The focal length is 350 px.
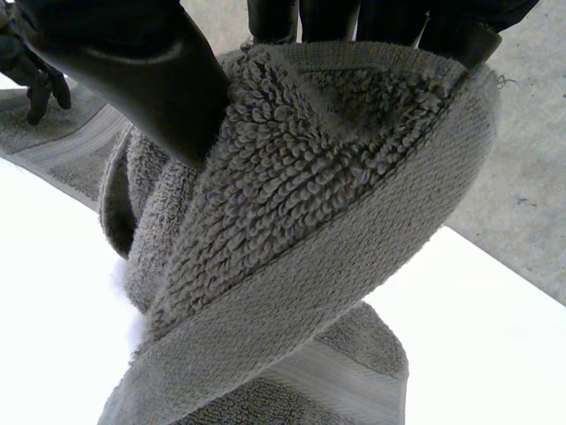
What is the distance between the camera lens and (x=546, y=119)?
0.526m

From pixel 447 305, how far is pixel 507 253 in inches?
8.95

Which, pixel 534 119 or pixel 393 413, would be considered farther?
pixel 534 119

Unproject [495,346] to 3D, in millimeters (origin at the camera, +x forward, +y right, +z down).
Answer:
(427, 267, 170)

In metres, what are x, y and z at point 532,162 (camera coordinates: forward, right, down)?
(0.549, 0.403, -0.075)

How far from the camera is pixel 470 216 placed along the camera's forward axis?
0.619m

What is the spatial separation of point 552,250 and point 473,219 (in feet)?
0.406

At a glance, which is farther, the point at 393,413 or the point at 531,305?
the point at 531,305

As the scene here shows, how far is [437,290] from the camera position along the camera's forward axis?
0.479 meters

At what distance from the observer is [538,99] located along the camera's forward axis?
525 mm

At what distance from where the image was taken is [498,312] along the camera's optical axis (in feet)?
1.604

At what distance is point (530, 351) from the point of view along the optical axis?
1.453 feet

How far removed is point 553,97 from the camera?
1.691 ft

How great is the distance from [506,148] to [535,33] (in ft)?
0.554

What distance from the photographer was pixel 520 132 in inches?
21.58

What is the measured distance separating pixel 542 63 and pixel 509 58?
0.043 metres
